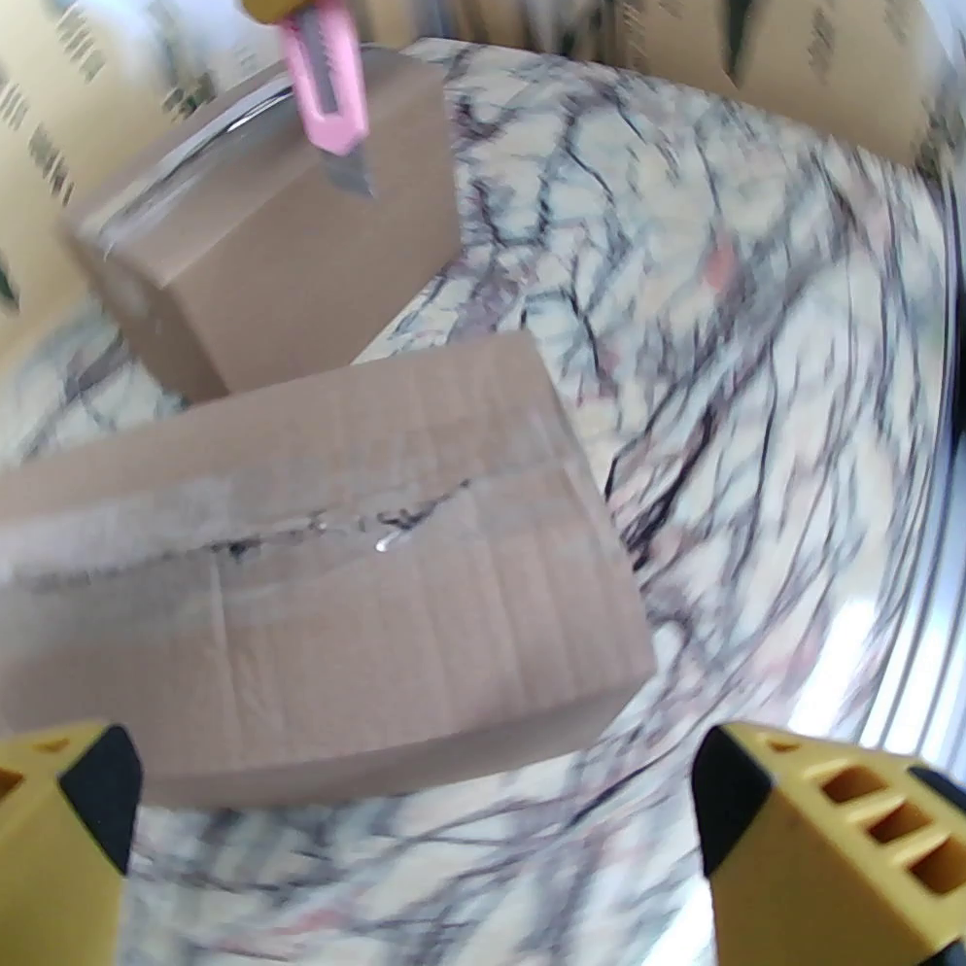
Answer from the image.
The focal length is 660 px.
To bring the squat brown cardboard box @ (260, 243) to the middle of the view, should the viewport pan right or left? Left.
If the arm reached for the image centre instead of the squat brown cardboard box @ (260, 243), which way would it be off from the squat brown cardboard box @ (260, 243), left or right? Right.
